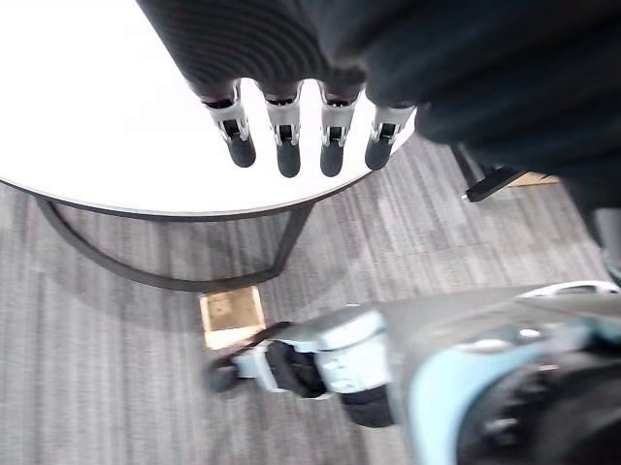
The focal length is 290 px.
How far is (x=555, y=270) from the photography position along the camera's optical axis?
3.022ft

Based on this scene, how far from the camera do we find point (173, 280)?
70.5cm

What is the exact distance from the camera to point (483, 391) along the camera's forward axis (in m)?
0.116

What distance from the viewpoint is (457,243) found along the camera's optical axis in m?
0.883

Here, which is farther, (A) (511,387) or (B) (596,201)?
(A) (511,387)

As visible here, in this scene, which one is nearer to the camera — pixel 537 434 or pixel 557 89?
pixel 557 89

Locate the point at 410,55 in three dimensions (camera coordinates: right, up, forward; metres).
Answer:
(0.017, 0.034, 0.053)

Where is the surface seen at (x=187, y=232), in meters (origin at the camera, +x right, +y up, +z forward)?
(-0.331, 0.024, 0.744)

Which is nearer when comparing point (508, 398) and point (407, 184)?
point (508, 398)

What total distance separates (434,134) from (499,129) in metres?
0.013

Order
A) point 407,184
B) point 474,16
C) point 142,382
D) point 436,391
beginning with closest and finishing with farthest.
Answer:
point 474,16, point 436,391, point 142,382, point 407,184

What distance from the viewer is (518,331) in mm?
118

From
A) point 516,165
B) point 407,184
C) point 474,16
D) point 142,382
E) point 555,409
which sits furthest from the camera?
point 407,184

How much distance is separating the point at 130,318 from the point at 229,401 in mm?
288

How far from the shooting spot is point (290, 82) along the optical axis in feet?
0.272

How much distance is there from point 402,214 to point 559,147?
843 mm

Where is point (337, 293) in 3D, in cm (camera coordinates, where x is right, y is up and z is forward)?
(4.9, -13.6, 76.8)

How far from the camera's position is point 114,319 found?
0.644 meters

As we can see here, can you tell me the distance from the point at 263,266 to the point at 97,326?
373 millimetres

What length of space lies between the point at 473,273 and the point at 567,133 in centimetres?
90.5

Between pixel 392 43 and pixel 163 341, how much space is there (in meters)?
0.743

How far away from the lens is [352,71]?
77 millimetres

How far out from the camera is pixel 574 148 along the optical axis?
0.060 meters
